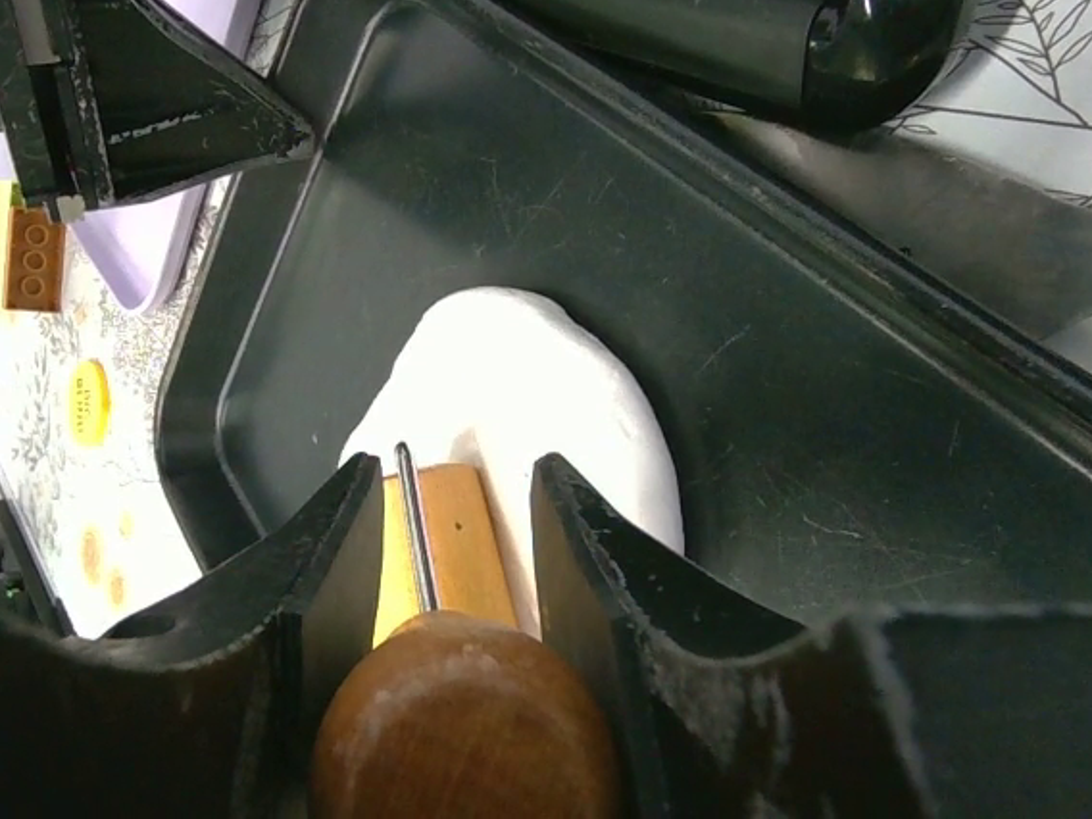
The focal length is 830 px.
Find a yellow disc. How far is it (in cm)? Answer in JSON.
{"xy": [87, 395], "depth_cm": 47.8}
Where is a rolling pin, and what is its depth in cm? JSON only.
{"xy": [466, 731], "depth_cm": 7.4}
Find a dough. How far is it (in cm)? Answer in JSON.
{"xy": [510, 391], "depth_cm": 22.5}
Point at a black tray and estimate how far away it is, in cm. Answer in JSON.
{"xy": [918, 468], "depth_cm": 16.3}
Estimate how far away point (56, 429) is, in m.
0.530
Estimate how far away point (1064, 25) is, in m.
0.151
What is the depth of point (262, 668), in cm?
5.6
